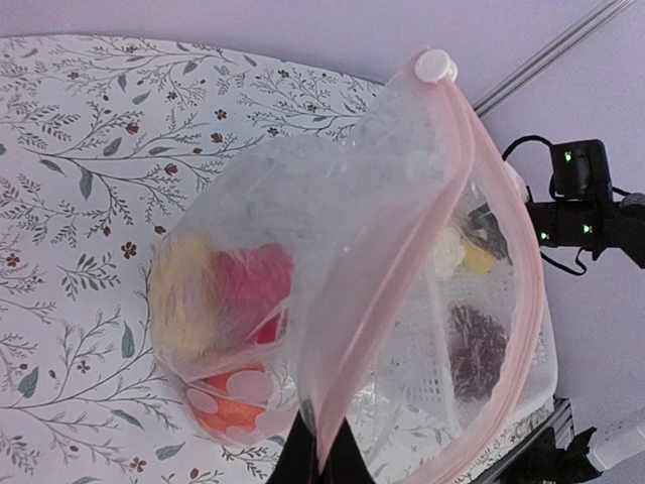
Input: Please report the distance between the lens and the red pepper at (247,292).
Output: about 20.7 centimetres
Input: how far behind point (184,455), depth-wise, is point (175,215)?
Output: about 8.1 centimetres
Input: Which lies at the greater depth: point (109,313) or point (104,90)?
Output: point (104,90)
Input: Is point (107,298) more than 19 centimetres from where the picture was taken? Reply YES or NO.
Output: YES
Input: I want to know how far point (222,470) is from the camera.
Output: about 27.1 centimetres
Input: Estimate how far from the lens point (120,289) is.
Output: about 29.1 centimetres
